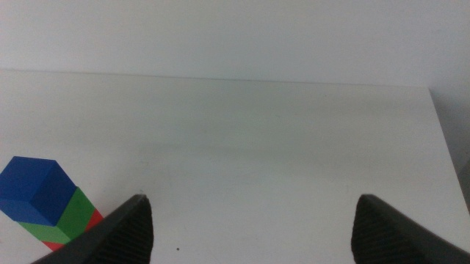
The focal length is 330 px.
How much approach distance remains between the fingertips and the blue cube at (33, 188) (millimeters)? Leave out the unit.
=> 183
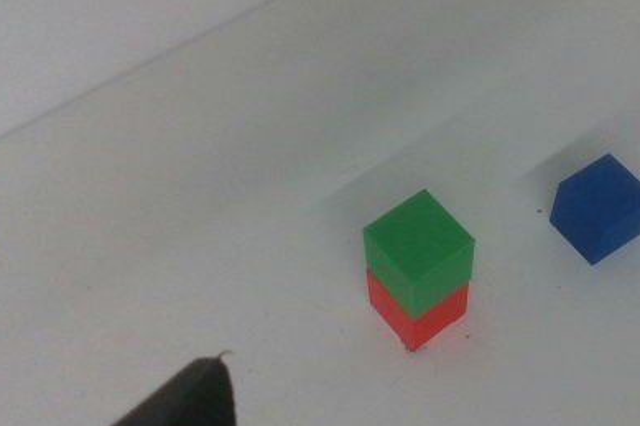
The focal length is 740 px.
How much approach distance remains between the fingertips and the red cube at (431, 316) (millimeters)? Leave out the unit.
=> 343
